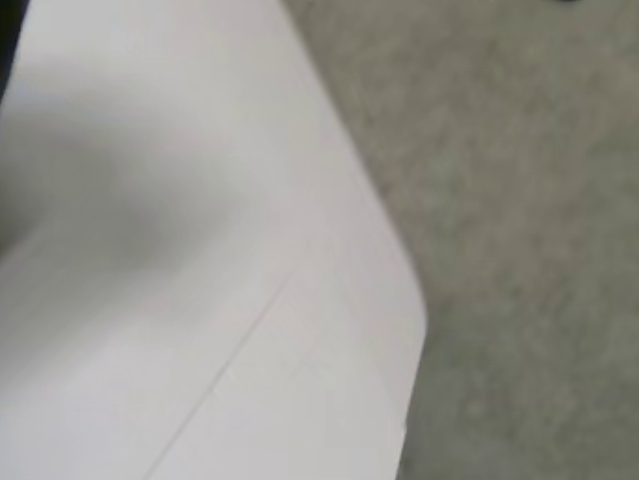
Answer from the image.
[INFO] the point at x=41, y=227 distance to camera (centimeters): 22.0
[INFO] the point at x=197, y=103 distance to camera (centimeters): 34.6
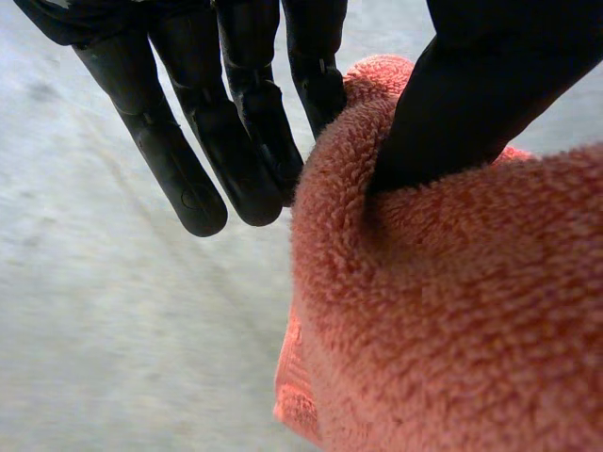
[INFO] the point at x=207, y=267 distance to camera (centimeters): 61.4
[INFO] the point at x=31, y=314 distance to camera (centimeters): 52.3
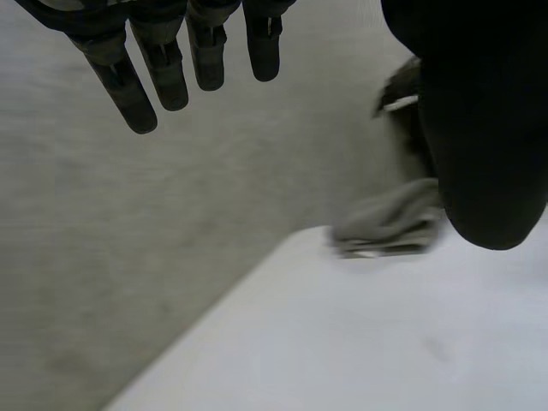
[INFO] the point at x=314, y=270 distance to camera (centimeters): 70.2
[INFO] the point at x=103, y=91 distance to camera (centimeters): 66.5
